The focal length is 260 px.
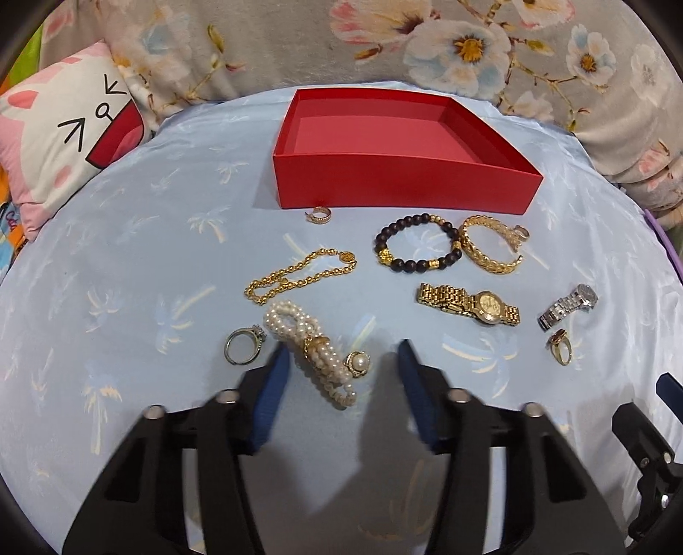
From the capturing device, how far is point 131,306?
0.137 meters

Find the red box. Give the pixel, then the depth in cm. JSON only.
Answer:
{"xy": [406, 188], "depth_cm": 18.9}

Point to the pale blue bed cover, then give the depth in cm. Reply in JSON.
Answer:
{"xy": [128, 265], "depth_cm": 16.0}

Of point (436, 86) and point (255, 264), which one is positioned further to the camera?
point (436, 86)

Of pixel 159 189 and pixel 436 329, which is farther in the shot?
pixel 159 189

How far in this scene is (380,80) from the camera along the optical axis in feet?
1.329

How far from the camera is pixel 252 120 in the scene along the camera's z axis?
13.47 inches

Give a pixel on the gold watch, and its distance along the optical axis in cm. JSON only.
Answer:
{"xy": [470, 304], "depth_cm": 14.4}

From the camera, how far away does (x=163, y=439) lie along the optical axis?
0.168 feet

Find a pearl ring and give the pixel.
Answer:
[357,363]

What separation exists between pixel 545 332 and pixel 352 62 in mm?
514

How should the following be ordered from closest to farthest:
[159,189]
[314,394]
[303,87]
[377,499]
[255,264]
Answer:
1. [377,499]
2. [314,394]
3. [255,264]
4. [159,189]
5. [303,87]

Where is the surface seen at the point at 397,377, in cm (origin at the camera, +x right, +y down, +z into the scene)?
(2.7, 4.9, 12.0)

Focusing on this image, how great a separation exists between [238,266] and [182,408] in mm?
96

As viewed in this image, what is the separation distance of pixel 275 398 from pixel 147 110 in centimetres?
65.2

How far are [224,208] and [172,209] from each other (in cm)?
6.1

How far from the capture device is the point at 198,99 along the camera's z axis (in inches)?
15.81

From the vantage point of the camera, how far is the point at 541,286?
0.160m

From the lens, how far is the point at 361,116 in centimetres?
34.2

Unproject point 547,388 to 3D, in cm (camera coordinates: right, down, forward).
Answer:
(12.3, 6.6, 11.0)

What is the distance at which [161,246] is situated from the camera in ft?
0.570

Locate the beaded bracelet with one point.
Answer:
(416, 248)

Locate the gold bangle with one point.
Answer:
[491,250]
